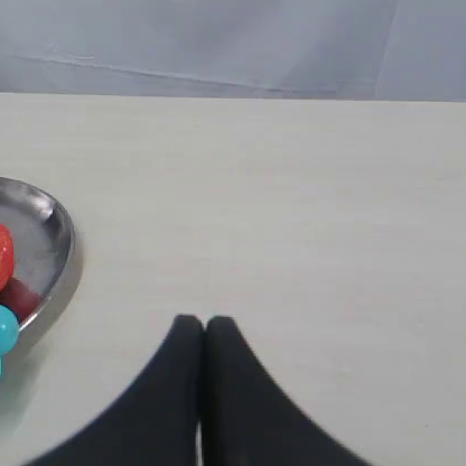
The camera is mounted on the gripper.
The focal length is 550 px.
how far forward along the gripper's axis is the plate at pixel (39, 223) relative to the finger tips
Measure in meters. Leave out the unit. 0.328
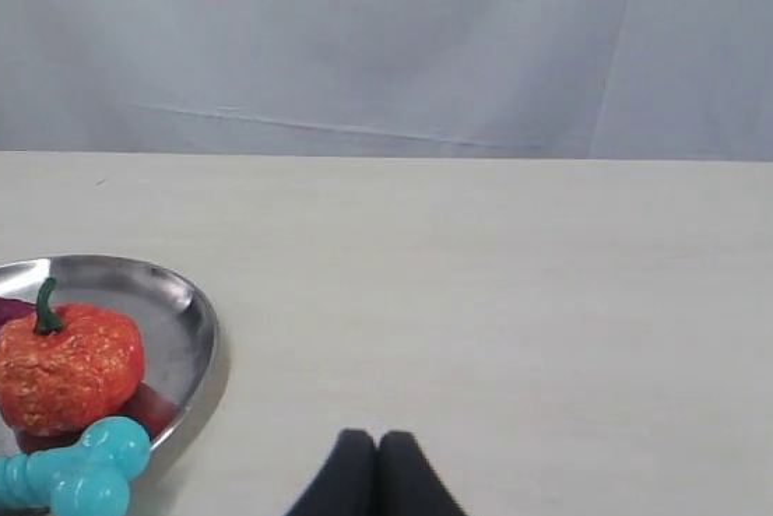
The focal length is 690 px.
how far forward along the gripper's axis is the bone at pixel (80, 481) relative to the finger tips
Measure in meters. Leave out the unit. 0.150
